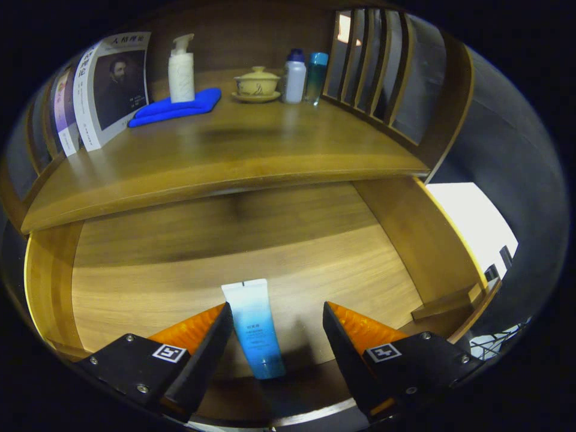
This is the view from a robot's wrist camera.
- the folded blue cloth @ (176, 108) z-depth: 228 mm
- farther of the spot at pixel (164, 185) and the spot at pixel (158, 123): the spot at pixel (158, 123)
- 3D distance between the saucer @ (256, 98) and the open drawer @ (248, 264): 298 mm
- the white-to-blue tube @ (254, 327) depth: 146 mm
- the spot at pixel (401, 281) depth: 199 mm
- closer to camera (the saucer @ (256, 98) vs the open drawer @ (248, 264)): the open drawer
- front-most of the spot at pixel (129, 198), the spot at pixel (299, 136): the spot at pixel (129, 198)
